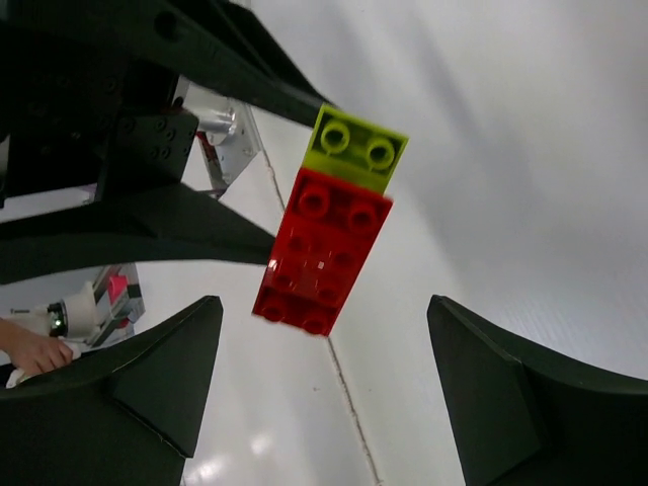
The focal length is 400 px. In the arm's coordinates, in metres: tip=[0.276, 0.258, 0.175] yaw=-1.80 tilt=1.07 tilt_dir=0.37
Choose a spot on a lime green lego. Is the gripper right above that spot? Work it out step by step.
Lime green lego: at (349, 149)
Where the gripper would land: (323, 305)
Offset right in the picture ≈ 0.015 m
Offset up in the picture ≈ 0.056 m
Picture right, in the arm's axes = (cos(yaw), sin(yaw)) = (cos(-1.80), sin(-1.80)) = (-0.227, -0.974)
Picture up, in the arm's axes = (-sin(yaw), cos(yaw)) = (0.974, -0.227)
Move = offset right × picture right + offset up × picture up = 0.015 × (-0.227, -0.974) + 0.056 × (0.974, -0.227) = (0.051, -0.027) m
Target = tip + move = (0.276, 0.258) + (0.051, -0.027) = (0.327, 0.231) m
Distance to move = √(0.051² + (-0.027)²) = 0.058 m
Lined up (within 0.02 m)? 0.058 ≥ 0.02, so no
